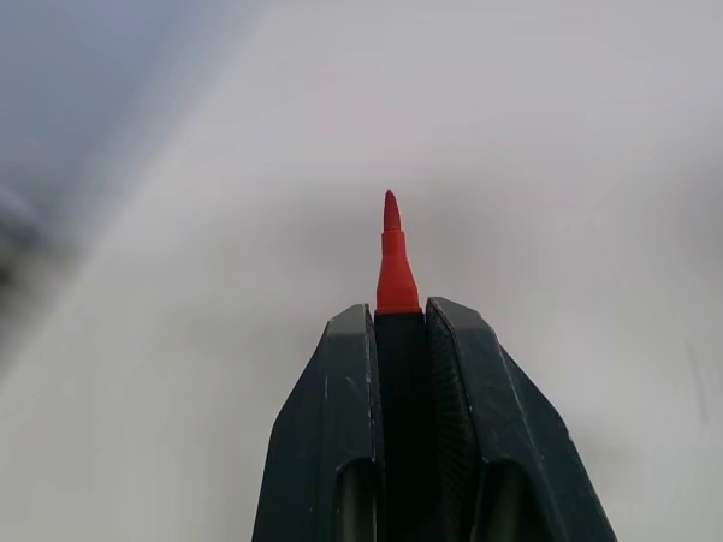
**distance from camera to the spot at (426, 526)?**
7.3 cm.

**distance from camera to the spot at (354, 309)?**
9.1 cm.

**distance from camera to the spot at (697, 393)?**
15.5 cm.

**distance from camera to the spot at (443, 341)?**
7.7 cm.

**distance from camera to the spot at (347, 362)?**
7.1 cm.

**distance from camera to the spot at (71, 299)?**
23.7 cm.

